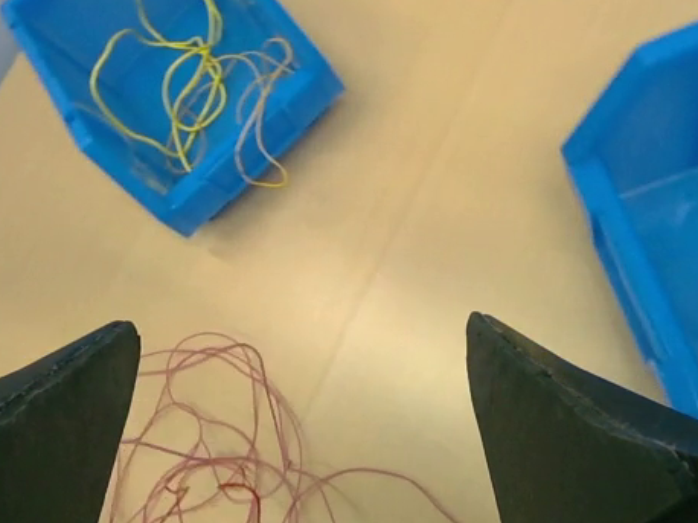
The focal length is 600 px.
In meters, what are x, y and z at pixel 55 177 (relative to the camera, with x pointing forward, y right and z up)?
(0.529, -0.265, 0.076)

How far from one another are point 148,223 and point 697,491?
0.452 meters

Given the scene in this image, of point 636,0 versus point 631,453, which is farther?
point 636,0

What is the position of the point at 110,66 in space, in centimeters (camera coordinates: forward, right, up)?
(51.0, -20.7, 17.0)

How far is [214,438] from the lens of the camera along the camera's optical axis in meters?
0.382

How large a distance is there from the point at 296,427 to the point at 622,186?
229 mm

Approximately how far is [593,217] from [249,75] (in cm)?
28.9

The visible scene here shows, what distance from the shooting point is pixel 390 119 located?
1.351ft

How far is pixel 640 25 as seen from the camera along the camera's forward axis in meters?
0.366

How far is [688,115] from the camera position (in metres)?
0.272

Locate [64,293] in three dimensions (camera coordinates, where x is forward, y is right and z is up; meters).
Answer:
(0.476, -0.230, -0.026)

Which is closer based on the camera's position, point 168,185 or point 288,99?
point 288,99

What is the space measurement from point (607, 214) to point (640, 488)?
23.6 centimetres

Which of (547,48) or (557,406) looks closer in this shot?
(557,406)

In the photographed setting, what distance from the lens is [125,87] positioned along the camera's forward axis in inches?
20.33

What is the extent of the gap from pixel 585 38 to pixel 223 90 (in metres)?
0.263

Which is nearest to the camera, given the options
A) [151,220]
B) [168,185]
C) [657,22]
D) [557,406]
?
[557,406]

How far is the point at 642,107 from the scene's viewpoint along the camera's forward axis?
26.2 cm

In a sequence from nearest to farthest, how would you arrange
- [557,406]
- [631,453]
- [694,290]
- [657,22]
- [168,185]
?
1. [631,453]
2. [557,406]
3. [694,290]
4. [657,22]
5. [168,185]

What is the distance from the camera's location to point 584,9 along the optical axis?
384mm

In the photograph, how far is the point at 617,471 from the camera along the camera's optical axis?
0.245 ft

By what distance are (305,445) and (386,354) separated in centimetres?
7.2

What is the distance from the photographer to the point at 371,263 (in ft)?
1.251
